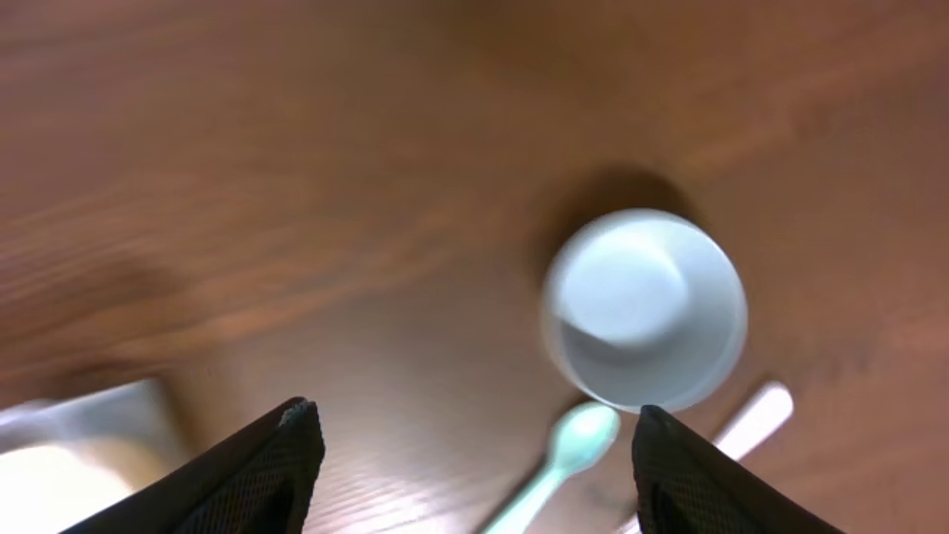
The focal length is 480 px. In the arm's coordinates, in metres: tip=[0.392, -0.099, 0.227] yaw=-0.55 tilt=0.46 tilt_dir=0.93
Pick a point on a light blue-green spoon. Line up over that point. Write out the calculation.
Light blue-green spoon: pixel (587, 427)
Spot straight below the gripper: (455, 324)
Offset right in the image: about 0.092 m
Offset up in the image: about -0.071 m
Image right, in the arm's axes = (cos(yaw), sin(yaw)) = (cos(-0.55), sin(-0.55)) = (0.853, -0.523)
Image up, in the arm's axes = (-sin(yaw), cos(yaw)) = (0.523, 0.853)
Move = offset right * image right + offset up * image up = 0.092 * (0.853, -0.523) + (-0.071) * (0.523, 0.853) = (0.041, -0.109) m
New position = tip + move = (0.392, -0.099) + (0.041, -0.109) = (0.433, -0.208) m
Distance to move = sqrt(0.041^2 + (-0.109)^2) = 0.116 m
Already lined up (within 0.02 m)? 0.116 >= 0.02, so no
